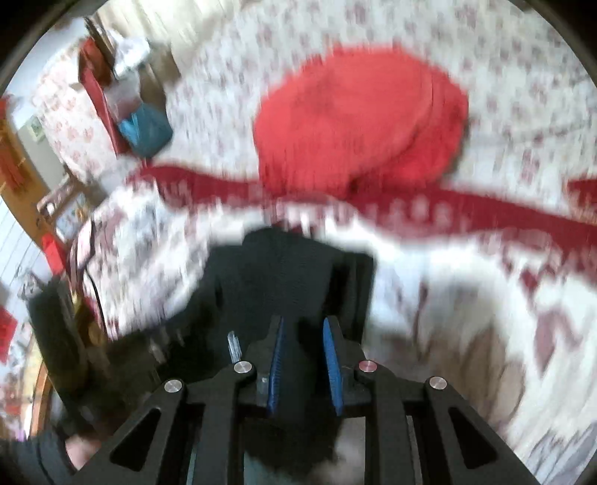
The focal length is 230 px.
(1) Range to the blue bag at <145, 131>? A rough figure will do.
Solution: 74 cm
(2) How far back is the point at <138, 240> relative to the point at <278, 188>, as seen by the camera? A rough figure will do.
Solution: 7 cm
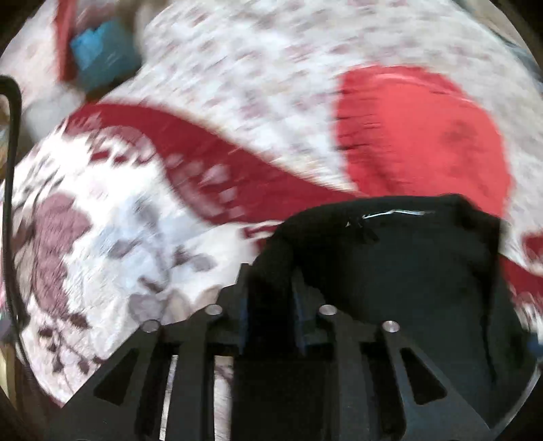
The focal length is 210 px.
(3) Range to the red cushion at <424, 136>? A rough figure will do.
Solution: 22 cm
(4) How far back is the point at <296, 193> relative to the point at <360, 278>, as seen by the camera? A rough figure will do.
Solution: 15 cm
